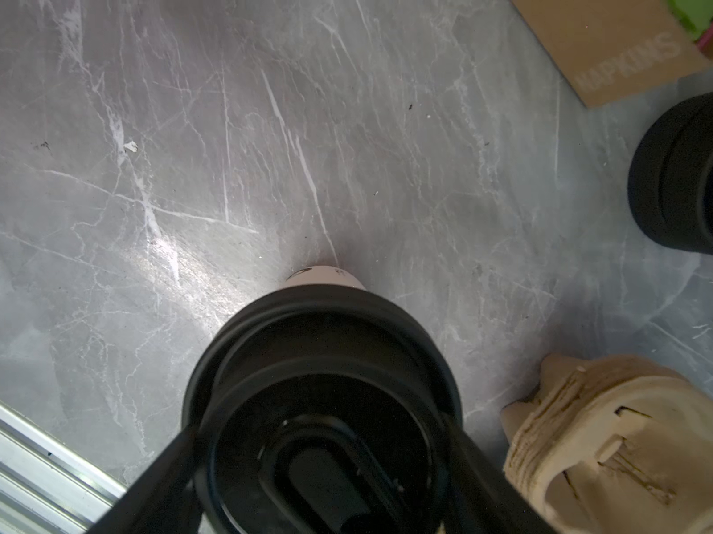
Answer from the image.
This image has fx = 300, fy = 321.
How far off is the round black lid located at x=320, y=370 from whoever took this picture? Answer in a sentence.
From where the picture was taken, the round black lid located at x=320, y=370 is about 7.3 cm away.
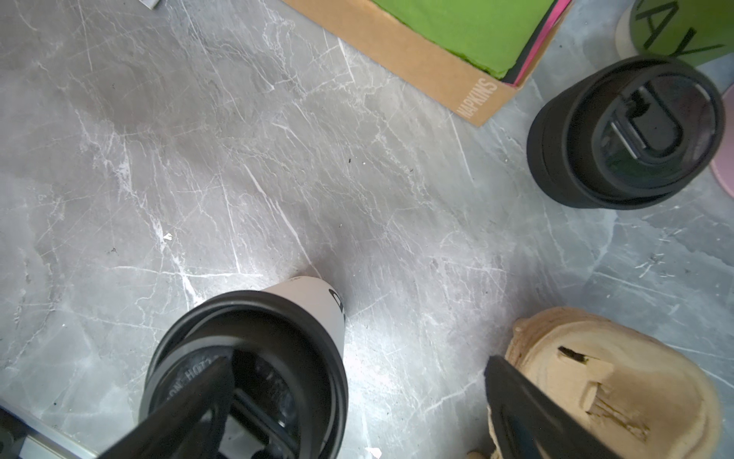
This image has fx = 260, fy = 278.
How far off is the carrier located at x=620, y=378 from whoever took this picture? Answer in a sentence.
From where the picture was taken, the carrier located at x=620, y=378 is about 17.5 cm away.
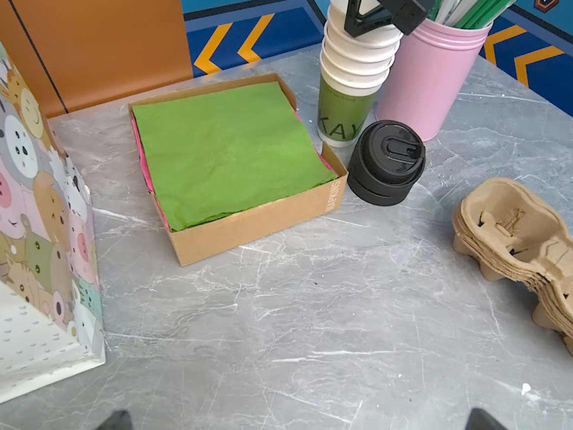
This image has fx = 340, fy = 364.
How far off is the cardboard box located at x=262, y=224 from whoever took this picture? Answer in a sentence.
From where the picture was taken, the cardboard box located at x=262, y=224 is about 37.7 cm away.
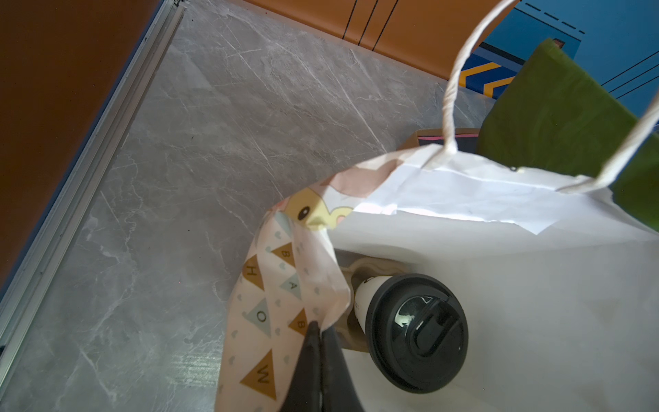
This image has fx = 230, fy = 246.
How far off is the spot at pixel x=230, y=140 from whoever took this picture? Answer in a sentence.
From where the picture was taken, the spot at pixel x=230, y=140 is about 34.8 cm away.
